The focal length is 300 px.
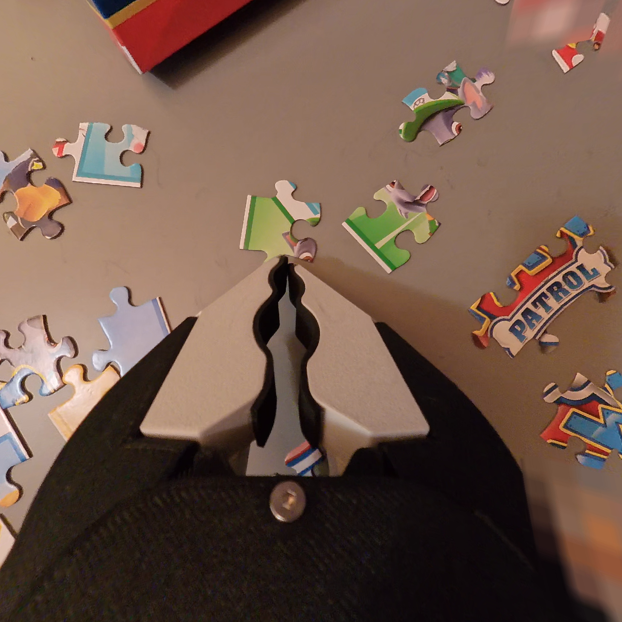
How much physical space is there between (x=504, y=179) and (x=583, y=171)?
42 millimetres

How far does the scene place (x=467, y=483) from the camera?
0.060 m

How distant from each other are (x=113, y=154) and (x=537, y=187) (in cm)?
23.0

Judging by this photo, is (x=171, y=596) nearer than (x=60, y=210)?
Yes

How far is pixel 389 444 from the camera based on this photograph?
0.215 ft

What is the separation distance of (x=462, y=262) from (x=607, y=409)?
101 millimetres

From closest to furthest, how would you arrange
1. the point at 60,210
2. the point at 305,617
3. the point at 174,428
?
the point at 305,617 < the point at 174,428 < the point at 60,210

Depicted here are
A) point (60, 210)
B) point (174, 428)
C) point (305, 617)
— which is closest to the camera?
point (305, 617)

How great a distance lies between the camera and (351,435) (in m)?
0.069

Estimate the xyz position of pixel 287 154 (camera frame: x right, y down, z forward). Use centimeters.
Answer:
(-1.4, -8.6, 16.1)

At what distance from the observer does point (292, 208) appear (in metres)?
0.160

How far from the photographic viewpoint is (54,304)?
0.495 ft

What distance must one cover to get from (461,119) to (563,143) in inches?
2.22

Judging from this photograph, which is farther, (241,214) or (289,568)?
(241,214)

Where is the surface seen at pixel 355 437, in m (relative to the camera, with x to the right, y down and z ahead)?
(0.009, 0.027, 0.069)

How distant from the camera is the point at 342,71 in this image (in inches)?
6.45

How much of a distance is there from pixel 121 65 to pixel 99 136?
0.044m

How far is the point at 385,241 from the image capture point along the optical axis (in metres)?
0.162

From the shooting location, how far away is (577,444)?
164 mm

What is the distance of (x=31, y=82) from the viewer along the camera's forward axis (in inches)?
6.01

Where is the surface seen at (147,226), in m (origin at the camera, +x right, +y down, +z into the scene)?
(-0.089, -0.046, 0.155)

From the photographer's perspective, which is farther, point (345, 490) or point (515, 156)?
point (515, 156)
